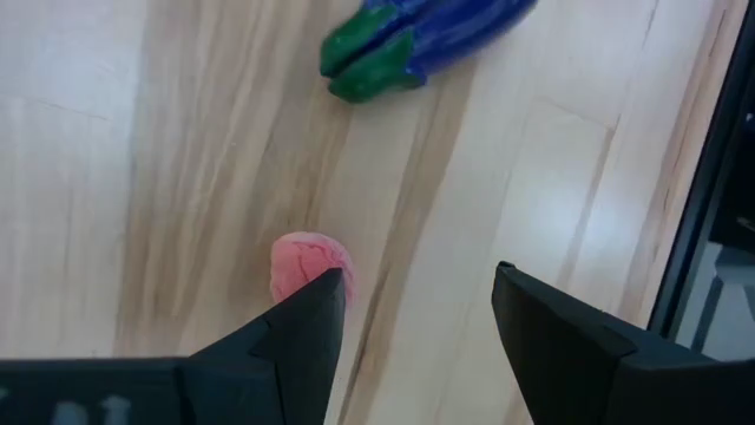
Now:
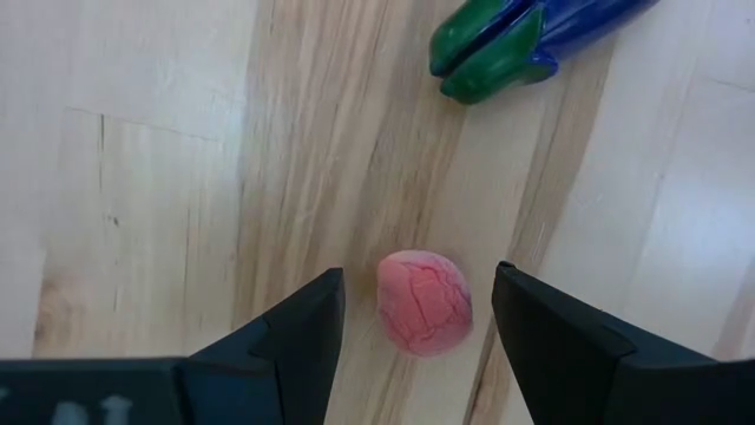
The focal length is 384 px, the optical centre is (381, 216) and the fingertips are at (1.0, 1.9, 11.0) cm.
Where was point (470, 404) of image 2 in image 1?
[354, 369]
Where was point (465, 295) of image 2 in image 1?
[349, 270]
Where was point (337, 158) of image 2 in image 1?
[234, 144]
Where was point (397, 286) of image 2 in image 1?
[288, 263]
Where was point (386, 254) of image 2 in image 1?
[280, 235]
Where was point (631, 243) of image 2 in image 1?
[487, 231]
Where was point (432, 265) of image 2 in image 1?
[321, 244]
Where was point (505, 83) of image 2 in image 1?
[383, 88]
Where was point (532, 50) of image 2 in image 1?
[405, 63]
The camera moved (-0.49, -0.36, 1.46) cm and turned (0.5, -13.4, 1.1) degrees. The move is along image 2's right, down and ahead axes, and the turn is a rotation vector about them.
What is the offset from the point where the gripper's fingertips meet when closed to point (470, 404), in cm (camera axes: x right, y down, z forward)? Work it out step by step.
In image 1: (354, 369)
Lens distortion: small
Without the rotation = (354, 369) rotated by (-0.5, 13.4, -1.1) degrees = (448, 374)
Parallax in y = 374 - 404 = -30 px
Pixels from centre = 374 - 216 = 158 px
Depth = (focal length · move down - pixels from centre · move ahead) / parallax = (384 · (-0.36) - 158 · 1.46) / (-30) = (-138.24 - 230.68) / (-30) = -368.92 / (-30) = 12.3 cm
Right of the camera = (x - centre x) · depth / focal length = (470 - 381) · 12.3 / 384 = 2.9 cm
Down from the camera = (y - centre y) · depth / focal length = (404 - 216) · 12.3 / 384 = 6.0 cm
Offset = (right, down, depth) - fingertips = (2.9, 6.0, 12.3) - (1.0, 1.9, 11.0) = (1.9, 4.1, 1.3) cm
Between the fingers? no
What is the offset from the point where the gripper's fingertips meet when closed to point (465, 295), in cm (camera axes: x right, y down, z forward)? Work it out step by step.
In image 1: (349, 270)
Lens distortion: small
Without the rotation = (349, 270) rotated by (-0.5, 13.4, -1.1) degrees = (440, 274)
Parallax in x = 440 - 465 = -25 px
Pixels from centre = 440 - 381 = 59 px
Depth = (focal length · move right - pixels from centre · move ahead) / parallax = (384 · (-0.49) - 59 · 1.46) / (-25) = (-188.16 - 86.14) / (-25) = -274.3 / (-25) = 11.0 cm
Right of the camera = (x - centre x) · depth / focal length = (465 - 381) · 11.0 / 384 = 2.4 cm
Down from the camera = (y - centre y) · depth / focal length = (295 - 216) · 11.0 / 384 = 2.3 cm
Offset = (right, down, depth) - fingertips = (2.4, 2.3, 11.0) - (1.0, 1.9, 11.0) = (1.4, 0.4, 0.0) cm
Between the fingers? yes
